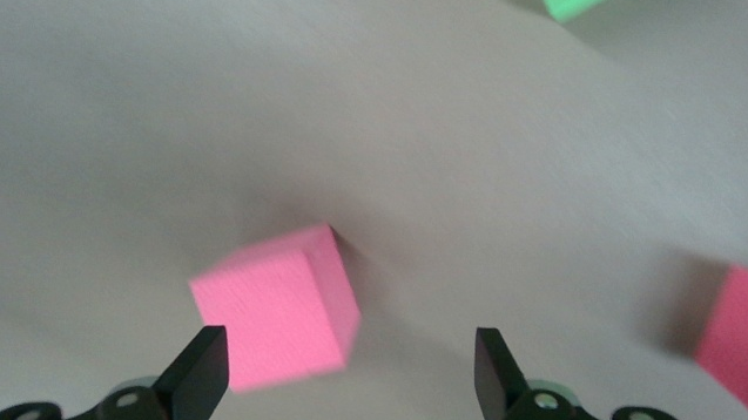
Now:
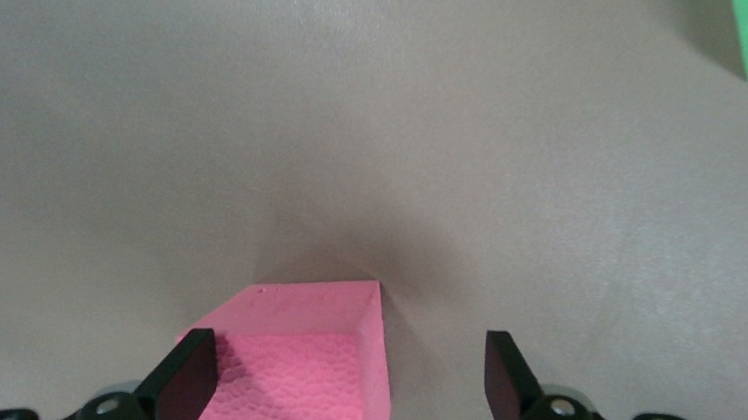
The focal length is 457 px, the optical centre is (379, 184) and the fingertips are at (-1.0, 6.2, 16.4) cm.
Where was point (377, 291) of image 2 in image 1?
[328, 231]
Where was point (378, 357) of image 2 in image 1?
[338, 279]
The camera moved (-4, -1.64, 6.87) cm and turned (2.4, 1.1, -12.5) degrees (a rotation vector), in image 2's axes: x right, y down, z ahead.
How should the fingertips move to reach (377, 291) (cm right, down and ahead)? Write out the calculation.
In image 1: (328, 231)
Lens distortion: small
With the camera's turn undone = (328, 231) rotated by (-2.4, -1.1, 12.5) degrees = (308, 237)
Shift in x = 308 − 377 = -69 px
Pixels from centre = 308 − 379 = -71 px
Depth = (focal length × move right − pixels from centre × move ahead) / shift = (457 × (-4) − (-71) × 6.87) / (-69) = (-1828 − (-487.77)) / (-69) = -1340.23 / (-69) = 19.4 cm
Right of the camera = (x − centre x) × depth / focal length = (377 − 379) × 19.4 / 457 = -0.1 cm
Down from the camera = (y − centre y) × depth / focal length = (291 − 184) × 19.4 / 457 = 4.5 cm
Offset = (right, down, depth) − fingertips = (-0.1, 4.5, 19.4) − (-1.0, 6.2, 16.4) = (0.9, -1.7, 3.0) cm
If I closed now, would that point be between the fingertips? no
